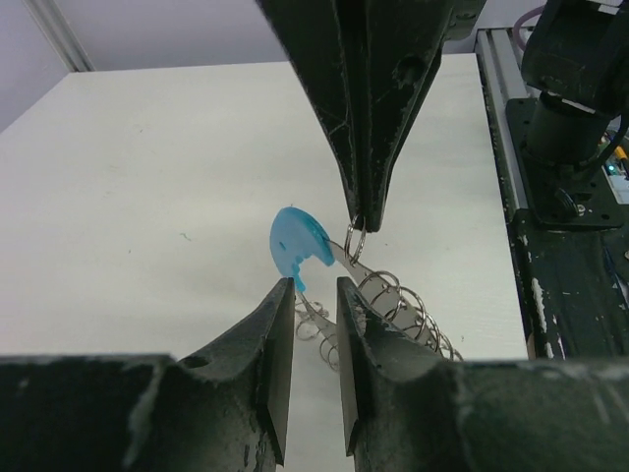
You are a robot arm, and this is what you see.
Q1. By how much should the gripper move forward to bring its tips level with the blue tag? [centimeters]
A1. 3.3 cm.

Q2. left/right distance from the fingertips to the blue tag
[centimeters]
A2. Left 0.8 cm.

